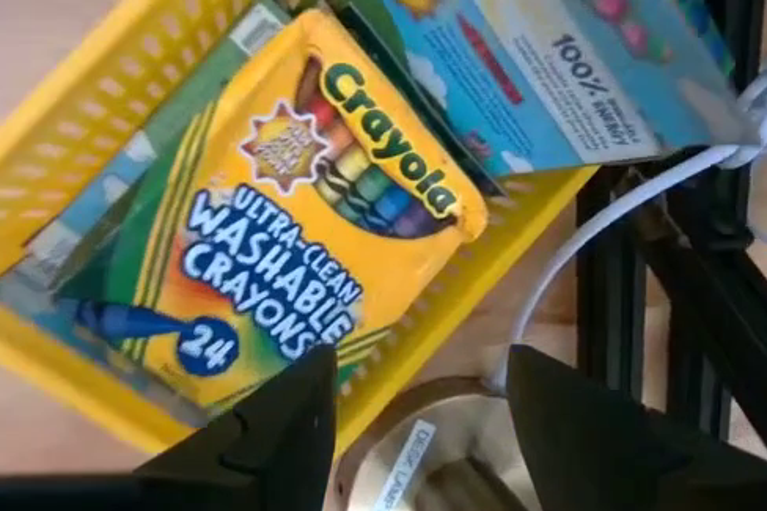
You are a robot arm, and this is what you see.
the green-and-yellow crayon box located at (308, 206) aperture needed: 3.9 inches
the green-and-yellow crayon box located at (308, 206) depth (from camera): 5.5 inches
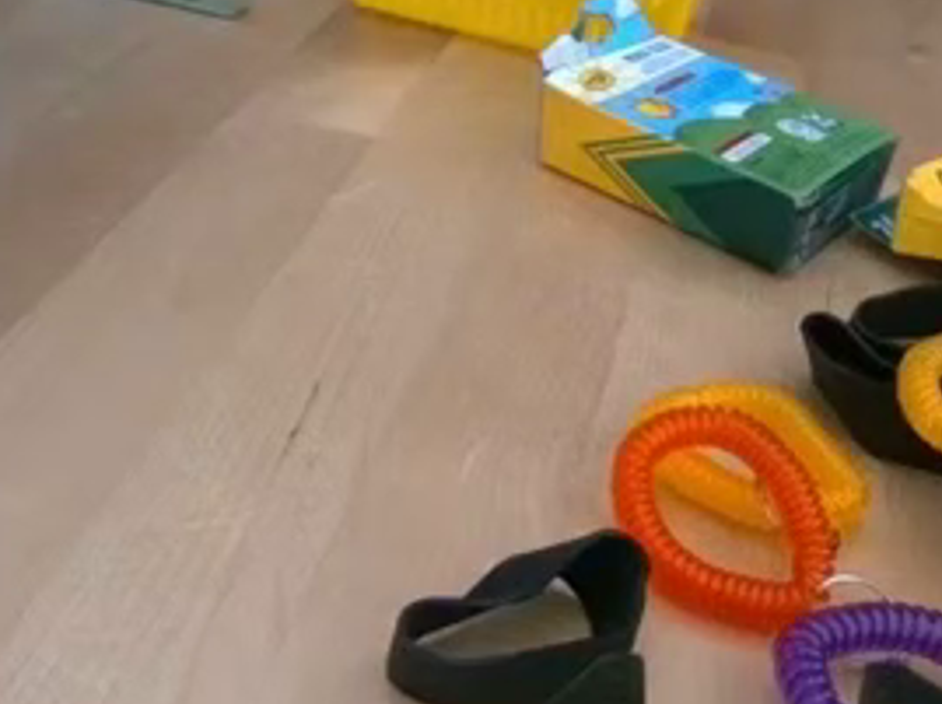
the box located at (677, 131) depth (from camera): 16.1 inches
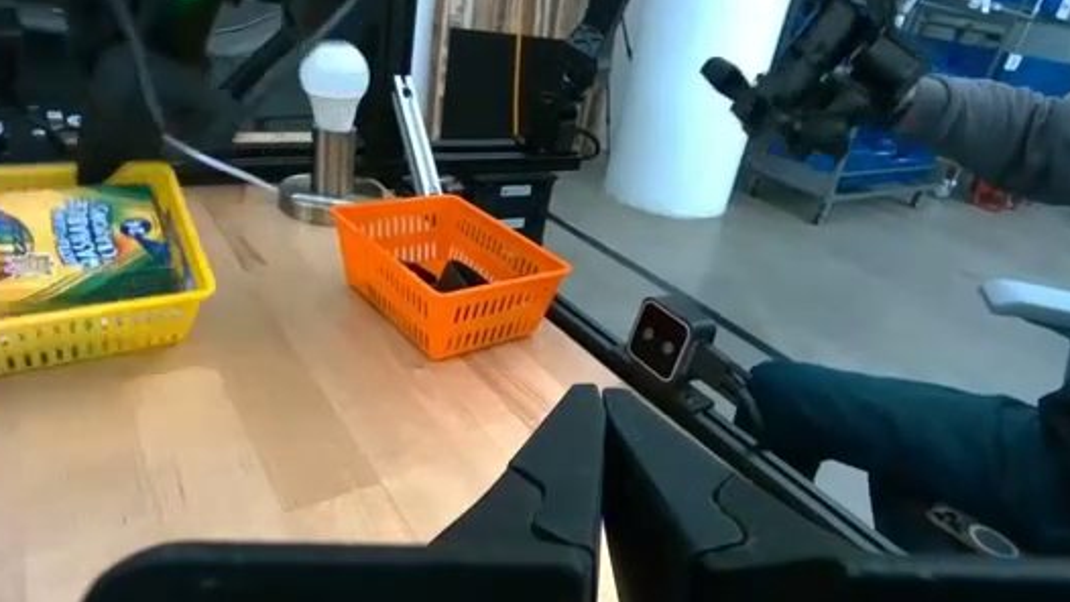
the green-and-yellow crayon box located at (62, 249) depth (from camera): 14.9 inches
